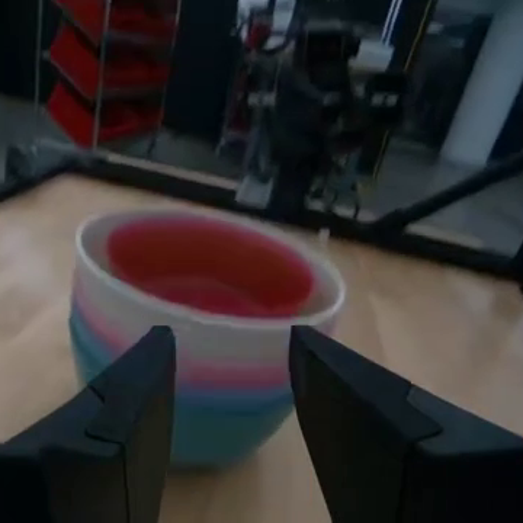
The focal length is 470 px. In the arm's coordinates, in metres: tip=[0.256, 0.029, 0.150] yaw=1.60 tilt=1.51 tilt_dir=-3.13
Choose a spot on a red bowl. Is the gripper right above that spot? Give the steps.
Red bowl: pixel (198, 269)
Spot straight below the gripper: below the picture
Error right in the picture ≈ 0.006 m
Error up in the picture ≈ 0.200 m
Picture right, in the arm's axes = (cos(yaw), sin(yaw)) = (cos(1.60), sin(1.60)) = (-0.029, 1.000)
Picture up, in the arm's axes = (-sin(yaw), cos(yaw)) = (-1.000, -0.029)
Move = error right × picture right + error up × picture up = 0.006 × (-0.029, 1.000) + 0.200 × (-1.000, -0.029) = (-0.200, 0.000) m
Target = tip + move = (0.256, 0.029) + (-0.200, 0.000) = (0.056, 0.029) m
Length of the move = √((-0.200)² + 0.000²) = 0.200 m
Lined up (within 0.02 m)? 0.200 ≥ 0.02, so no
